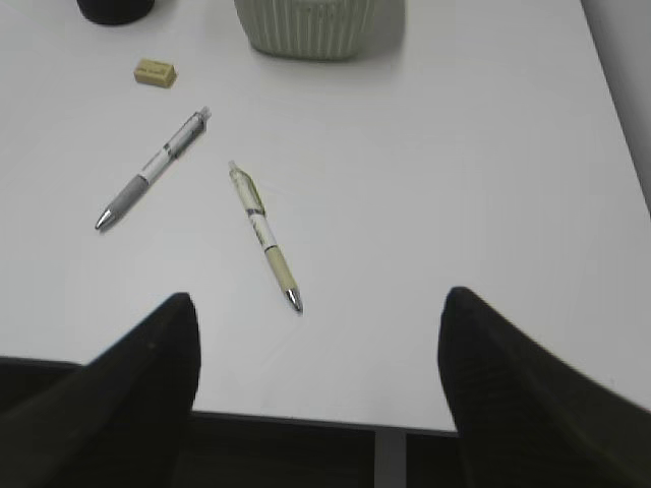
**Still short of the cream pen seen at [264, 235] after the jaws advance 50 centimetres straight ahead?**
No.

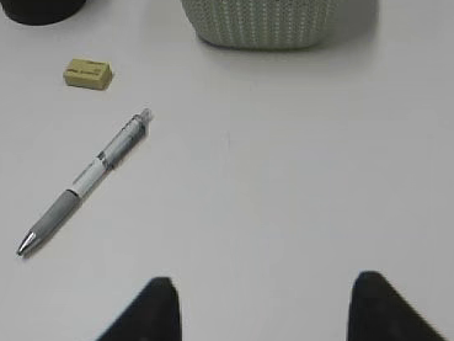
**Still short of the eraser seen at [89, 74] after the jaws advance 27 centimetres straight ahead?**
Yes.

